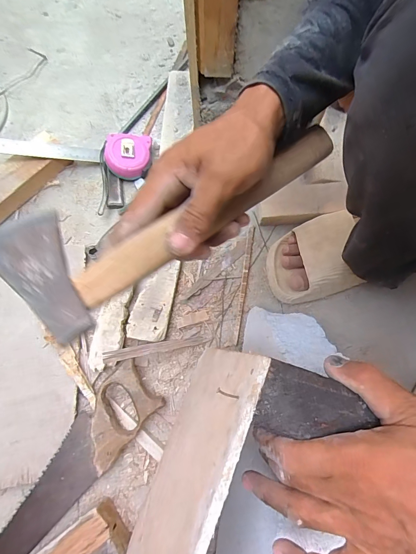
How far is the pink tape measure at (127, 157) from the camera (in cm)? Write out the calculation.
Edges: (103, 157), (151, 157)
Actual size ≈ 8.6 cm
Apparent size = 151 - 103 = 48 px
Focal length ≈ 310 px
Depth = focal length × actual size / apparent size = 310 × 8.6 / 48 = 55.5 cm
